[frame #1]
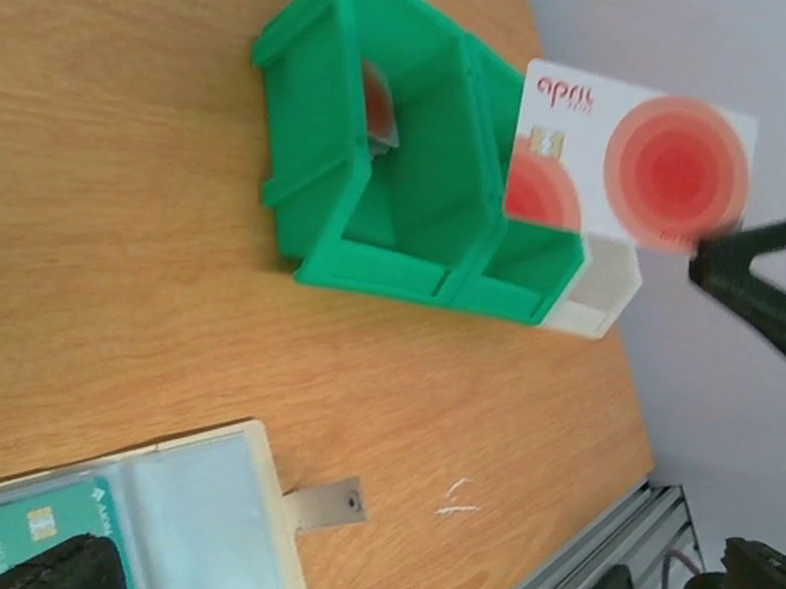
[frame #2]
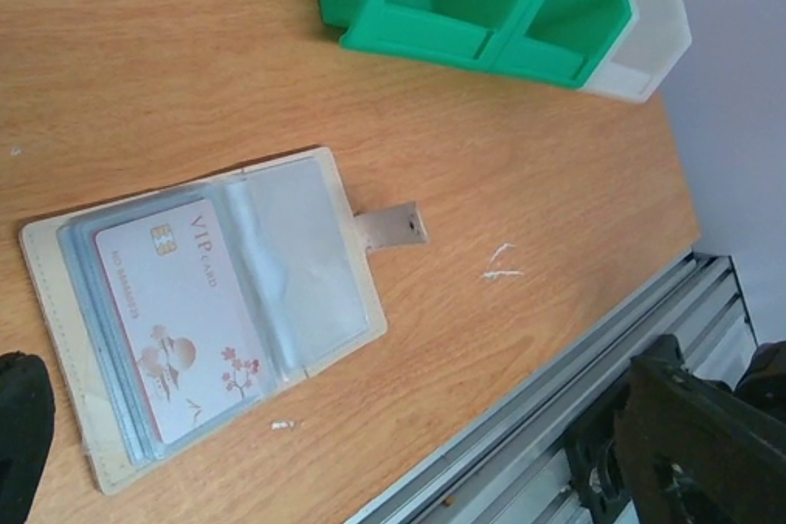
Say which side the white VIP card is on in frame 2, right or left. left
